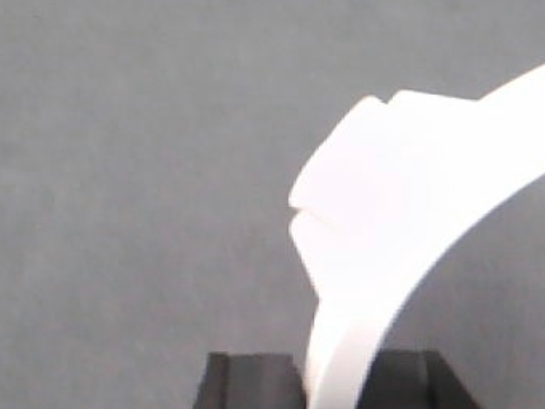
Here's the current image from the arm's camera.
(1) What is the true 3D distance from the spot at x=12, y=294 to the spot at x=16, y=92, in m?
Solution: 0.148
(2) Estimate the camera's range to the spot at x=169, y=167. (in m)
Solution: 0.463
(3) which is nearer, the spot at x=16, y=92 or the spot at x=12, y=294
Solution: spot at x=12, y=294
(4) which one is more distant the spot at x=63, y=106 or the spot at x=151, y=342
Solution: spot at x=63, y=106
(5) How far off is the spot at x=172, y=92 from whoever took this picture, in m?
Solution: 0.495
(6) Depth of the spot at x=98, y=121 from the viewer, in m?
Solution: 0.494
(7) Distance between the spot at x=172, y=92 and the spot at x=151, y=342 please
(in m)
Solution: 0.165
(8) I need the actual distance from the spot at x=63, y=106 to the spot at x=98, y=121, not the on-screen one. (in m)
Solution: 0.029
